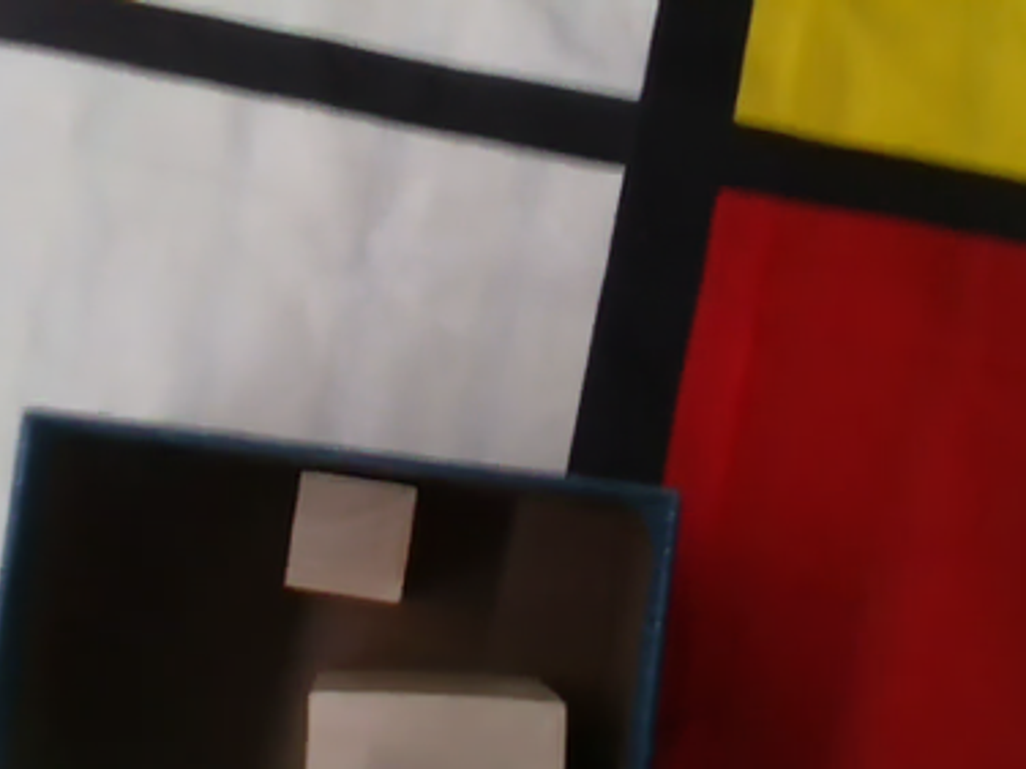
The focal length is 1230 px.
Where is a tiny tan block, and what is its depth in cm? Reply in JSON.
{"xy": [353, 514], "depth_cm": 31.2}
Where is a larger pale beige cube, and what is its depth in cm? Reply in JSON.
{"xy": [432, 745], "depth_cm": 27.7}
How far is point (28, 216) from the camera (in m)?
0.344
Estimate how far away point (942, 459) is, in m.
0.351
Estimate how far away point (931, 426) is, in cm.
35.2
